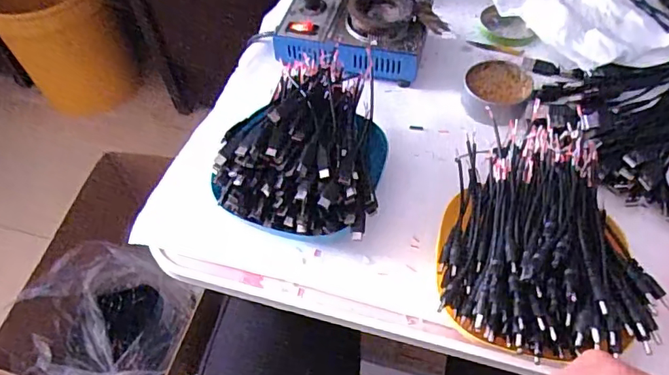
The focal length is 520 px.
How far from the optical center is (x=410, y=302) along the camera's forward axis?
1.308ft

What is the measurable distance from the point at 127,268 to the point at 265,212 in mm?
453

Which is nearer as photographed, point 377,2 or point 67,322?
point 377,2

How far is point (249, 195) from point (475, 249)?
0.574 feet

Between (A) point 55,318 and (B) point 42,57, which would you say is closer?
(A) point 55,318

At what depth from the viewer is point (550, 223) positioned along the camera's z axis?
0.360m

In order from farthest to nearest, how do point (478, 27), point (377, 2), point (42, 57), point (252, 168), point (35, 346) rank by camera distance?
point (42, 57), point (35, 346), point (478, 27), point (377, 2), point (252, 168)

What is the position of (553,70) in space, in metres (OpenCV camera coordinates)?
(0.224, -0.120, 0.539)

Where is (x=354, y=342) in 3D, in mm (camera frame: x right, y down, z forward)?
(19, 144, 482)

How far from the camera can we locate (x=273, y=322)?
46.5 centimetres

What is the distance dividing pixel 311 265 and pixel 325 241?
0.078ft

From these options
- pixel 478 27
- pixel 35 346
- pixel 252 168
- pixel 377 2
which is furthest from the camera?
pixel 35 346

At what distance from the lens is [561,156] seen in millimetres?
403

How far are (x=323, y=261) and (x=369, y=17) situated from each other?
258 millimetres

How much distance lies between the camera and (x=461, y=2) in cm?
61.4

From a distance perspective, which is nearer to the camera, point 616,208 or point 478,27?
point 616,208

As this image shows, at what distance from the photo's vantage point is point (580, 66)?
1.703ft

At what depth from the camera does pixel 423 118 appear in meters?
0.514

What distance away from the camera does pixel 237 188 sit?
1.330 ft

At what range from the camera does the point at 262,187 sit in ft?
1.319

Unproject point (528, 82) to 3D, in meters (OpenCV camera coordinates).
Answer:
(0.187, -0.101, 0.507)

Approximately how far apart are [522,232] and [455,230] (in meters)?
0.049

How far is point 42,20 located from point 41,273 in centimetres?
65.4
